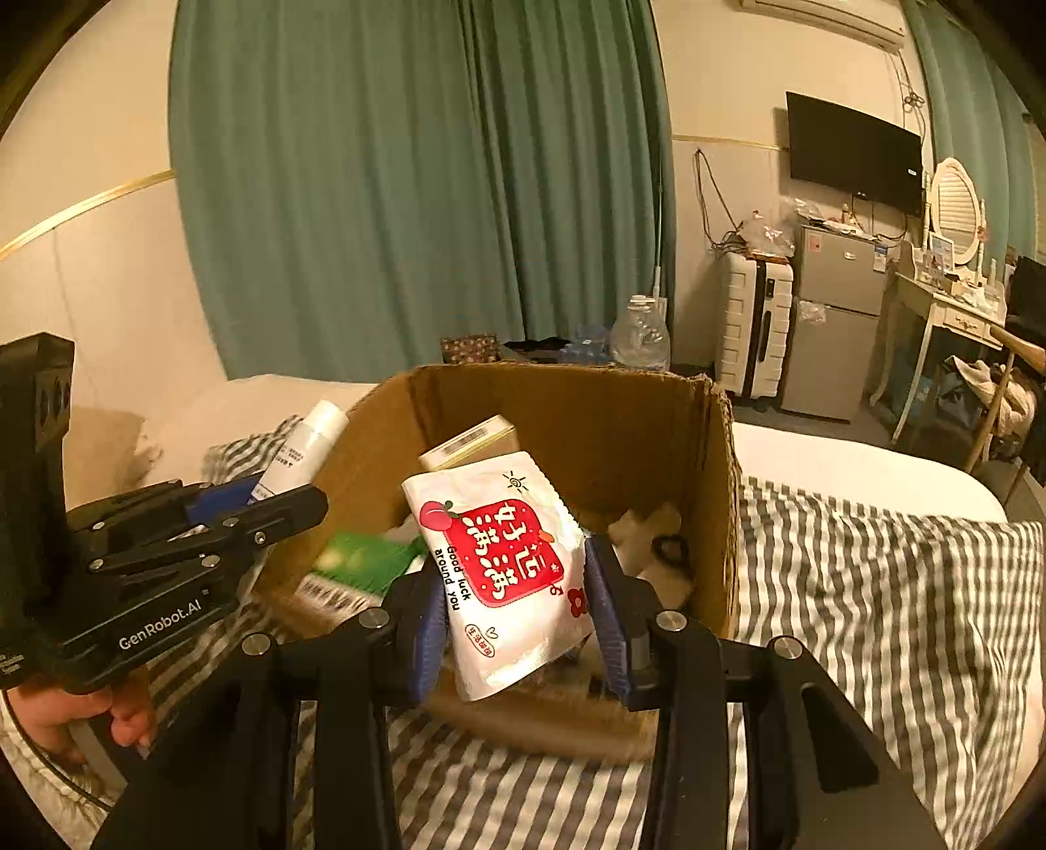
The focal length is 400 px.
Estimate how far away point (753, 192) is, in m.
1.337
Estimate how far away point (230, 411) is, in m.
0.650
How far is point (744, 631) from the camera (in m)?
0.236
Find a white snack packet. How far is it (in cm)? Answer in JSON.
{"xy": [504, 563], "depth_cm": 11.1}
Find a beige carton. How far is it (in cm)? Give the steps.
Location: (468, 442)
Opposite edges: (422, 455), (516, 430)
Span in the image = √((516 - 422)² + (455 - 430)²) = 97 px
True span ≈ 7.4 cm
Distance = focal length × true span / span in the image = 400 × 7.4 / 97 = 30.5 cm
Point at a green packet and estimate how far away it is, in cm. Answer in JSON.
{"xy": [367, 563], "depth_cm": 25.6}
